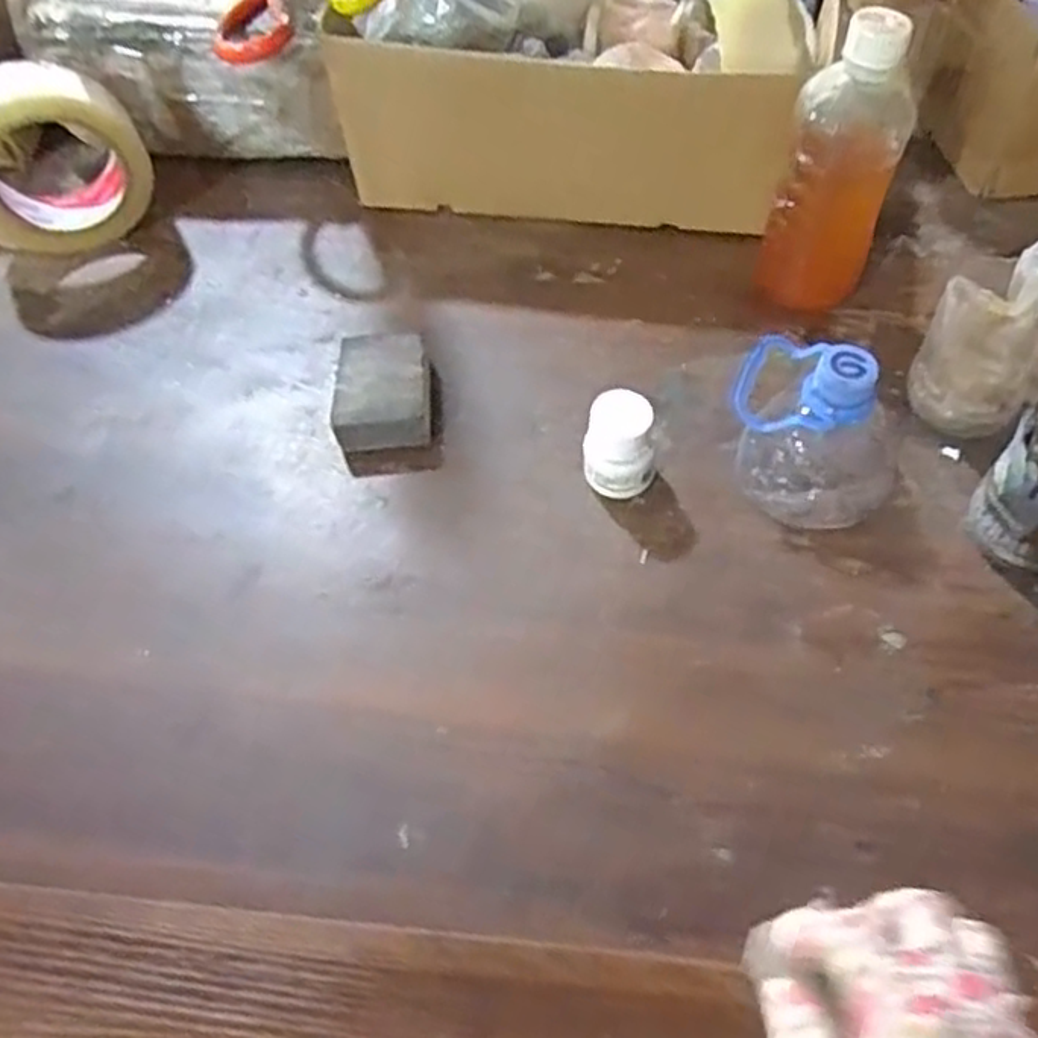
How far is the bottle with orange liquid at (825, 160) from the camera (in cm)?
53.4
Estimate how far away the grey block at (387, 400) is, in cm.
56.0
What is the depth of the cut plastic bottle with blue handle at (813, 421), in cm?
52.0
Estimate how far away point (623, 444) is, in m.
0.50
